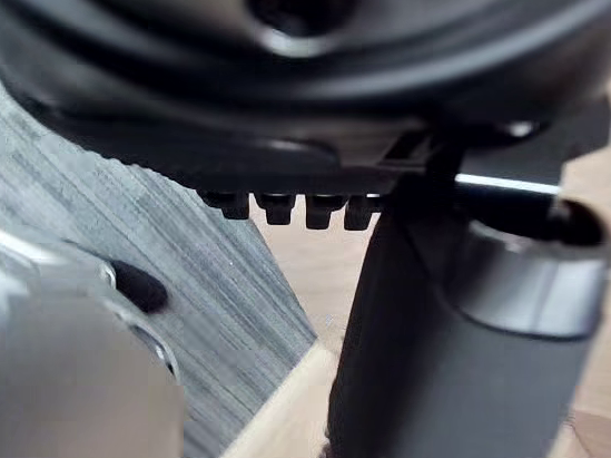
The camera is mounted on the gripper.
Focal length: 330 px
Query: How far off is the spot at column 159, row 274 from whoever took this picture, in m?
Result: 0.554 meters
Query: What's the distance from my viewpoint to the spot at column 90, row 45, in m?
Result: 0.044 meters
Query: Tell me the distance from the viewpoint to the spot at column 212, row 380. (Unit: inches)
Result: 23.2 inches
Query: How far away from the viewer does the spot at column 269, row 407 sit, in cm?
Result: 55.7 centimeters
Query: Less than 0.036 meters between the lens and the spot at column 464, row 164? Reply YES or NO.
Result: NO
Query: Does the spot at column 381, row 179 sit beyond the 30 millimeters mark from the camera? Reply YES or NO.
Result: YES
